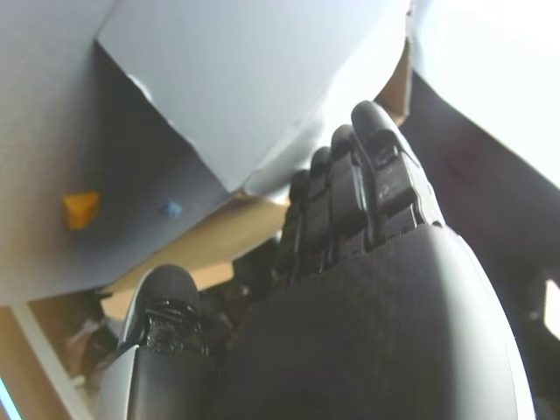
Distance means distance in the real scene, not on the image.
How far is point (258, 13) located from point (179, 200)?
329 millimetres

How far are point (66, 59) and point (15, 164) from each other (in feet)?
0.333

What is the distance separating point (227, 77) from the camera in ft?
0.542

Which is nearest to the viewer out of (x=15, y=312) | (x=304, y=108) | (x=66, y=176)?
(x=304, y=108)

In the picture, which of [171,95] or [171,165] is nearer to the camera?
[171,95]

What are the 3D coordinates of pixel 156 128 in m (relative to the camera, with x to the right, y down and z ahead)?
(-0.153, -0.102, 0.307)

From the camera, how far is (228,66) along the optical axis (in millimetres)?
165

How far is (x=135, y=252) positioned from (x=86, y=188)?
17.8cm

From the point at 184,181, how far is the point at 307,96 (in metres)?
0.309

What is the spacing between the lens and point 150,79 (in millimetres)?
185

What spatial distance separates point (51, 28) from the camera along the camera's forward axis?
184mm

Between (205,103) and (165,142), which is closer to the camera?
(205,103)

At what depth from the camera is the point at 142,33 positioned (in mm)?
190

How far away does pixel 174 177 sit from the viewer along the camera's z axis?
0.386 metres

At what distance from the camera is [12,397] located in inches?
17.71

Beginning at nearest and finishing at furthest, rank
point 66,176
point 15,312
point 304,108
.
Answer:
1. point 304,108
2. point 66,176
3. point 15,312

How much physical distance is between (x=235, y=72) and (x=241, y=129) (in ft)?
0.110

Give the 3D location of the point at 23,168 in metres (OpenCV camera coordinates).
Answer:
(-0.235, -0.047, 0.239)

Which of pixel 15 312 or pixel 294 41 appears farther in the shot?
pixel 15 312

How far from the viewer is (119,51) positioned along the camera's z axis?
196 mm

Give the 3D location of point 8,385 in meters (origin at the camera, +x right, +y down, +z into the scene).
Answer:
(-0.481, 0.268, 0.456)

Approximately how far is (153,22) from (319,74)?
0.126 meters

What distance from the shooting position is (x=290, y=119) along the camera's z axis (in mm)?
151
